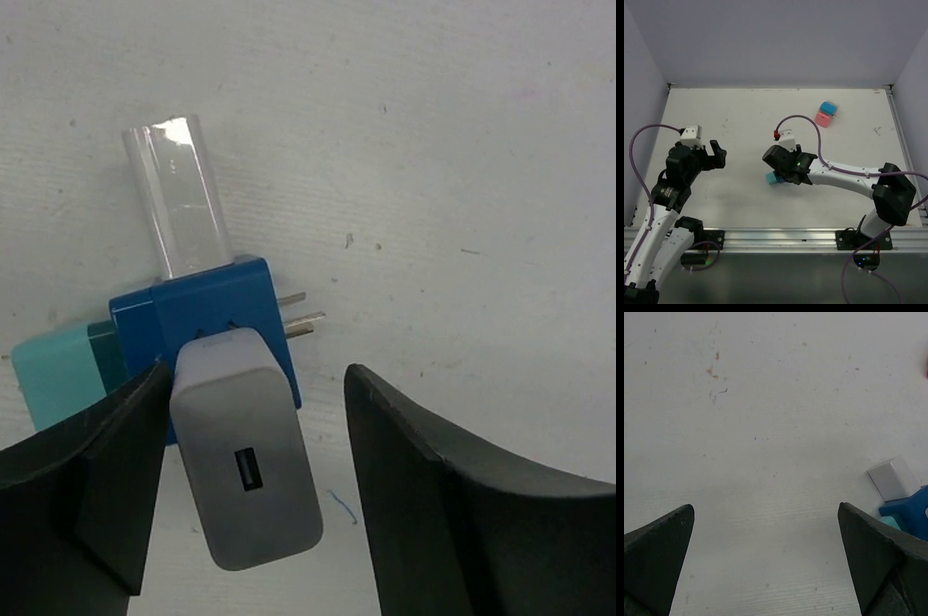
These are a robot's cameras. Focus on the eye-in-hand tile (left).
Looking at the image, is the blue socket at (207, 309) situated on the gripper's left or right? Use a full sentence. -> The blue socket at (207, 309) is positioned to the gripper's left.
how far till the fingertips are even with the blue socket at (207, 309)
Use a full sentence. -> The remaining forward travel before the fingers are even with the blue socket at (207, 309) is 3.1 cm.
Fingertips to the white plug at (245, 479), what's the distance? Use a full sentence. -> From the end effector fingertips to the white plug at (245, 479) it is 3.8 cm.
